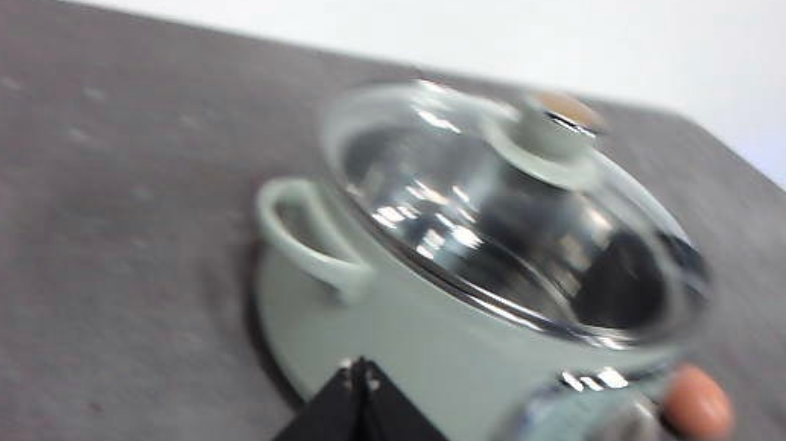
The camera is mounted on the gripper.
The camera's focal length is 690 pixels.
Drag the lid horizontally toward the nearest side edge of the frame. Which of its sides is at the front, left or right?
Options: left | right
right
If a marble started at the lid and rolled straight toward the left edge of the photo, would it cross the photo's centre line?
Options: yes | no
yes
